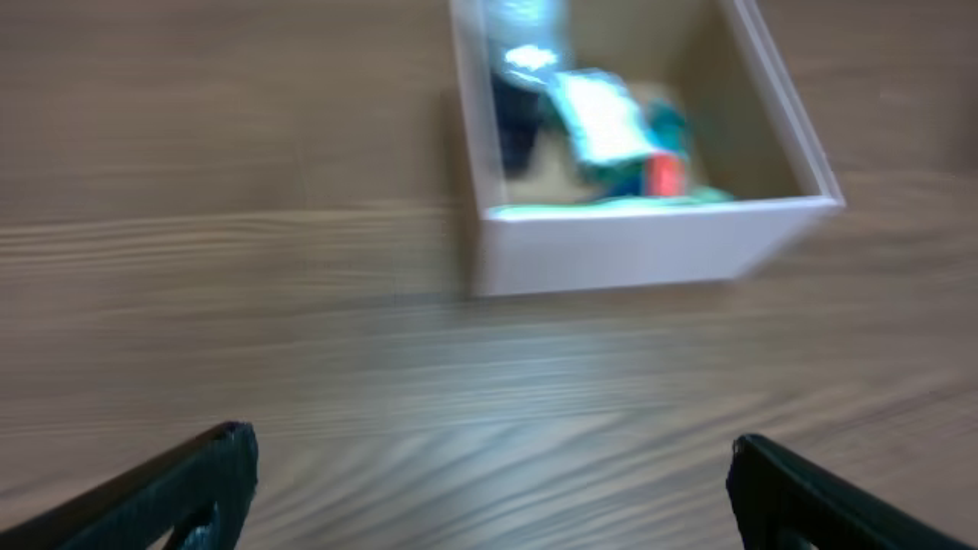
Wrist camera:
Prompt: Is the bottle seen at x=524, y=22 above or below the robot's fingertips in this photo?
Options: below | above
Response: above

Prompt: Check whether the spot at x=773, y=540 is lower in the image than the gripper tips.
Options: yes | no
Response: yes

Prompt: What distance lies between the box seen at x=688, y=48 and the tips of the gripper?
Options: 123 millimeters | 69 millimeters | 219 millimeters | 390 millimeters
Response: 390 millimeters

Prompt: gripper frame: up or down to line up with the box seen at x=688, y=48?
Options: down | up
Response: up

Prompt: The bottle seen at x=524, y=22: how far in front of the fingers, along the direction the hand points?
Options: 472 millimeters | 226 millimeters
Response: 226 millimeters

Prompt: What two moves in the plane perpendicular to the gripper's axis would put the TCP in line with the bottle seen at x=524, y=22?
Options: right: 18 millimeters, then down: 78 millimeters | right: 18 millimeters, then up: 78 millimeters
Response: right: 18 millimeters, then up: 78 millimeters

